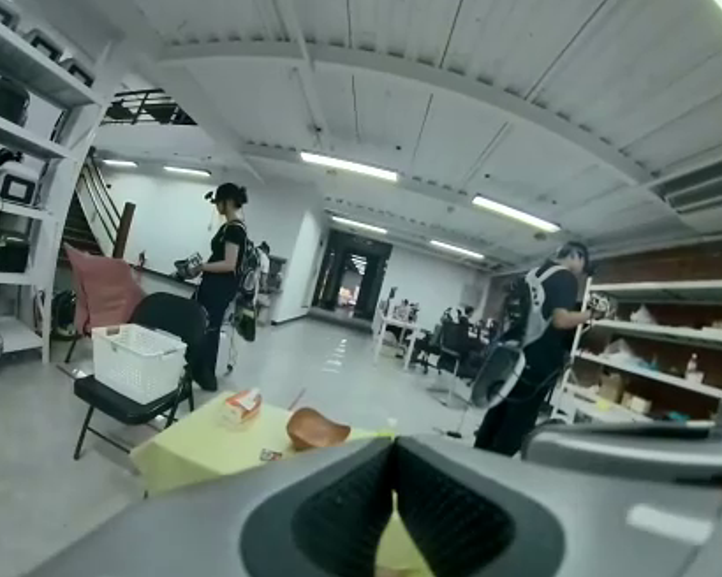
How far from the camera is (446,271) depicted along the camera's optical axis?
16.036 ft

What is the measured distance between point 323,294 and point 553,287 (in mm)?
4480

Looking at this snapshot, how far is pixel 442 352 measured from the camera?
10.107 feet

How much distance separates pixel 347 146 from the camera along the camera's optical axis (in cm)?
332.1

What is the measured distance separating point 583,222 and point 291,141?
14.302 ft

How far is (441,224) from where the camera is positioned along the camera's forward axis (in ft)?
16.013

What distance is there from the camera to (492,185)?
3.161 meters

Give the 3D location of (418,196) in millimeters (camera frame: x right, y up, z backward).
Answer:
(916, 1526, -4168)

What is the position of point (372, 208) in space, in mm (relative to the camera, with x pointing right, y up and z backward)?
(213, 1594, -5165)

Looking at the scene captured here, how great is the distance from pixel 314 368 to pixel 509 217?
11.786ft

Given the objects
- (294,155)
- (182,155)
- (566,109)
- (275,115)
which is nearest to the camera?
(566,109)

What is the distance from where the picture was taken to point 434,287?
191.91 inches

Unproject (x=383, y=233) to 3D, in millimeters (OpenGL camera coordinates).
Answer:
(423, 1092, -5134)

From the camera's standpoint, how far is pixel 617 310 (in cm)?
247.9

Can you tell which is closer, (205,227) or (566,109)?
(566,109)

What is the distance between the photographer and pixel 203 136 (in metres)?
3.869

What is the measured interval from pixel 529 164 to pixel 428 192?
1.490m

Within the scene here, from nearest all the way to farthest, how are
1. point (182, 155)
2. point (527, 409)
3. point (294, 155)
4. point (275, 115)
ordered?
1. point (527, 409)
2. point (275, 115)
3. point (294, 155)
4. point (182, 155)

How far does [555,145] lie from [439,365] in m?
2.738

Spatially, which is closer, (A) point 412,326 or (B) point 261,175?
(A) point 412,326

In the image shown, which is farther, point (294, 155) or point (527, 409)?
point (294, 155)

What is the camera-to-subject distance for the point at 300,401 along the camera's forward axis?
211.6cm

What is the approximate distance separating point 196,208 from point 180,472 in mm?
5397
